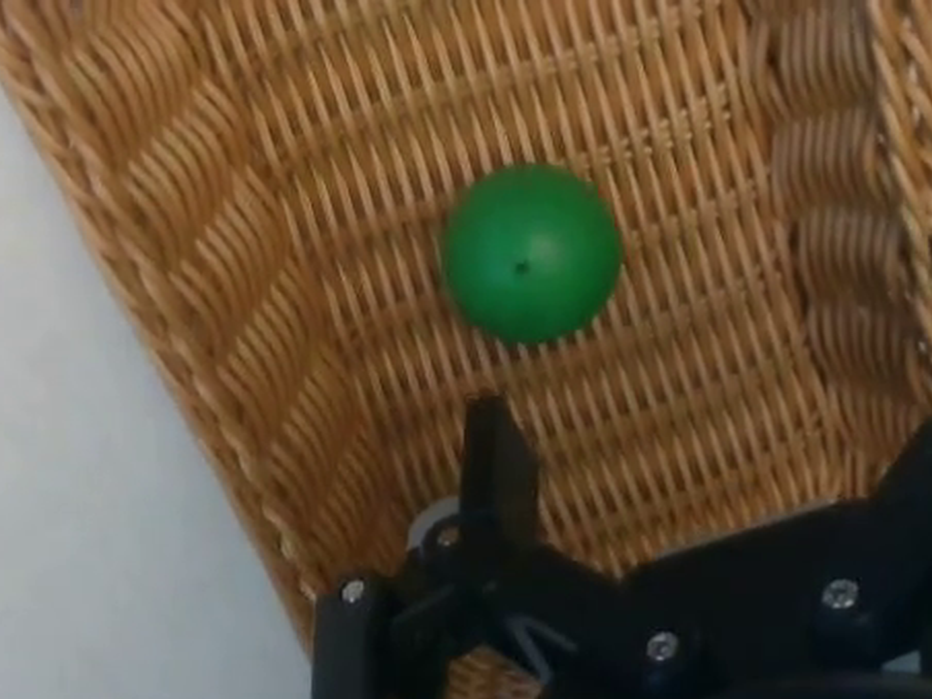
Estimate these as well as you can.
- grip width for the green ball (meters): 0.05
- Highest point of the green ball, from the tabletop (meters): 0.04
